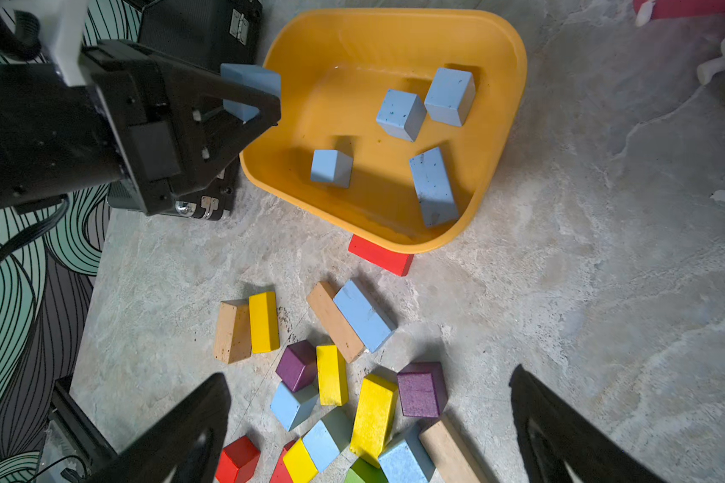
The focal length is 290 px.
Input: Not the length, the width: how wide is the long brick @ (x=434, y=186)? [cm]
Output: 2.8 centimeters
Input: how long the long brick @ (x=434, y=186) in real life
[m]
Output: 0.060 meters
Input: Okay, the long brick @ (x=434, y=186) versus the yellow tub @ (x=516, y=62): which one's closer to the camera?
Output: the yellow tub
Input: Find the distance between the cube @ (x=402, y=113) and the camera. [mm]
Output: 246 millimeters
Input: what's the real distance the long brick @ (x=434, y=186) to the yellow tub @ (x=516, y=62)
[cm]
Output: 9.6 centimeters
